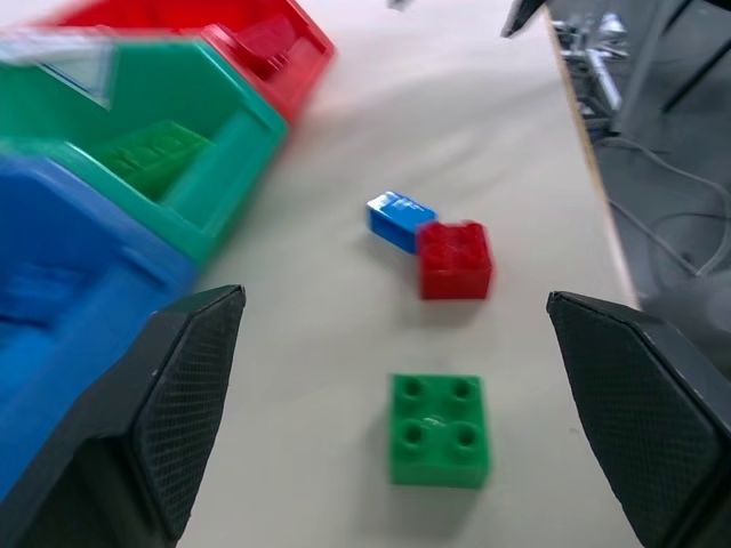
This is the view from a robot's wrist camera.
if the fingers only open to 2 cm, is the green brick near [440, 448] too wide for them?
=> yes
Hey, can you tell me if the small red studded plastic brick near [455, 262] is wider than 6 cm?
=> no
which direction in depth does the small blue block near [394, 214] travel to get to the green brick near [440, 448]: farther from the camera or closer to it?
=> closer
As the camera sees it, how much left or right, up or down, and forward or back does the small blue block near [394, 214] need to travel to get to the small red studded plastic brick near [455, 262]?
=> right by 2.5 cm, down by 2.6 cm and back by 3.2 cm
If the robot picked up the small blue block near [394, 214] and carried it over to the green brick near [440, 448], would it move up or down in the image?
=> down
